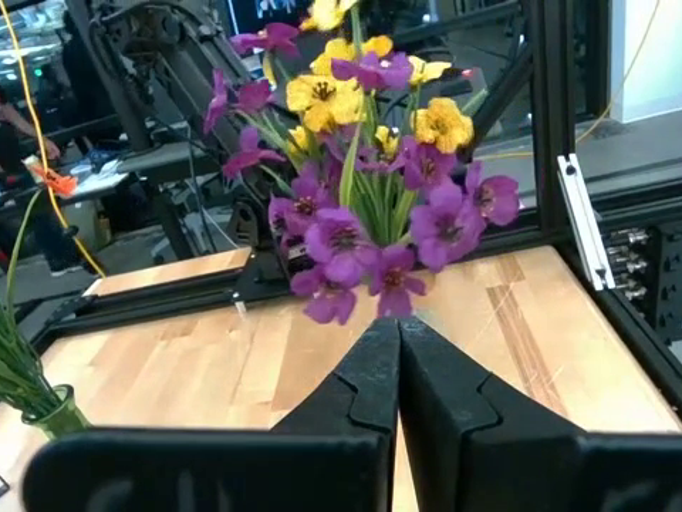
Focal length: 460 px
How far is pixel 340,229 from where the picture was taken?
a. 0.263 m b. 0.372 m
b.
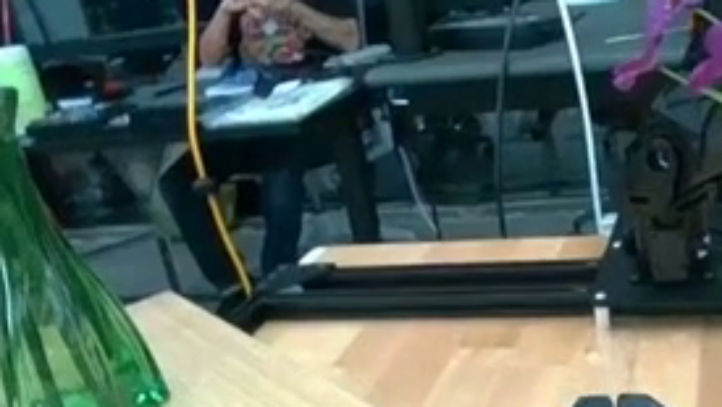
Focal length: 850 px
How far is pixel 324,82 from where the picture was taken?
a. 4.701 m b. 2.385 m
b.
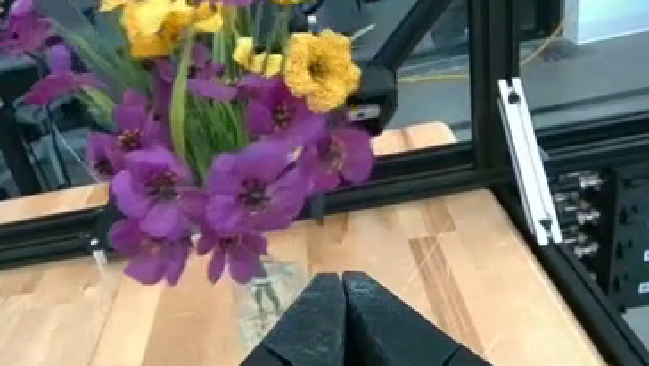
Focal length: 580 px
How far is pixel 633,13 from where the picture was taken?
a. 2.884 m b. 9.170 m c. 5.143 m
a.
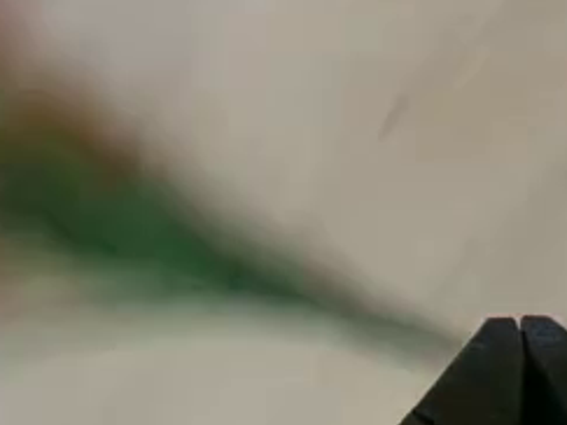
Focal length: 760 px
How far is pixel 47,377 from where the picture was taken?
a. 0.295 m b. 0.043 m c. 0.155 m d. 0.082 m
a.
